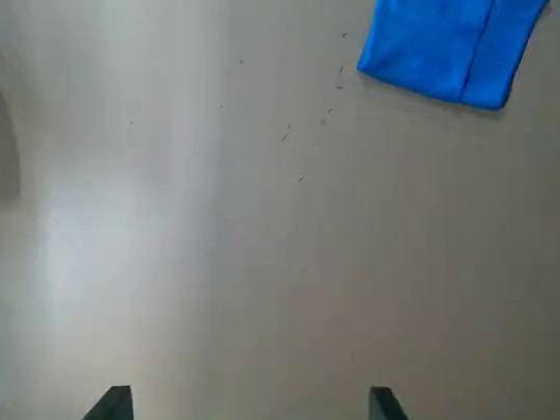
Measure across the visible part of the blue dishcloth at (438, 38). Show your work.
Physical size ≈ 17.0 cm
Edge pixels: (373, 25), (521, 55)
Size in pixels = √((521 − 373)² + (55 − 25)²) = 151 px
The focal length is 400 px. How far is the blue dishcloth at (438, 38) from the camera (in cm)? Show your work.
Depth = focal length × physical size ÷ size in pixels = 400 × 17.0 ÷ 151 = 45.0 cm
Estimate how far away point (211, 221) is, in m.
0.53
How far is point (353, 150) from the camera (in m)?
0.49
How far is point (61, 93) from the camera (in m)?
0.49
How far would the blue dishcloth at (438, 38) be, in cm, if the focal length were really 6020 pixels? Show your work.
Depth = focal length × physical size ÷ size in pixels = 6020 × 17.0 ÷ 151 = 677.7 cm
